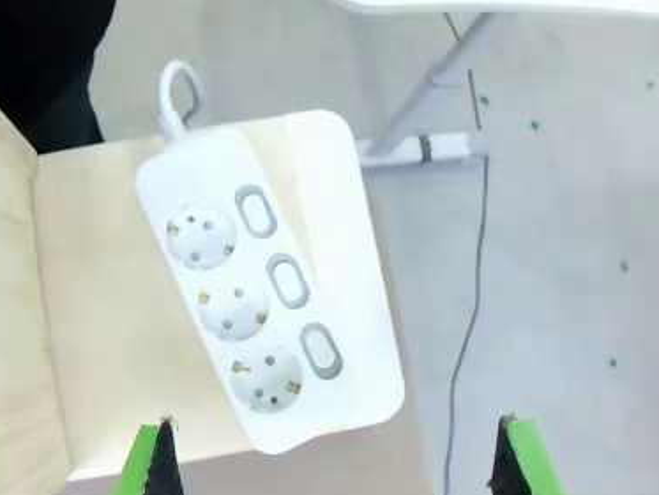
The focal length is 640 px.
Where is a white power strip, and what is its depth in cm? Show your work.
Position in the image: (227, 243)
Endpoints: (177, 283), (292, 232)
Size in the image = √((292 − 177)² + (283 − 232)²) = 126 px
Actual size ≈ 6.7 cm
Distance = focal length × actual size ÷ size in the image = 640 × 6.7 ÷ 126 = 34.0 cm
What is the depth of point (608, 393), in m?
1.438
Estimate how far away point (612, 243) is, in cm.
148.9
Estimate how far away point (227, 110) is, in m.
1.375
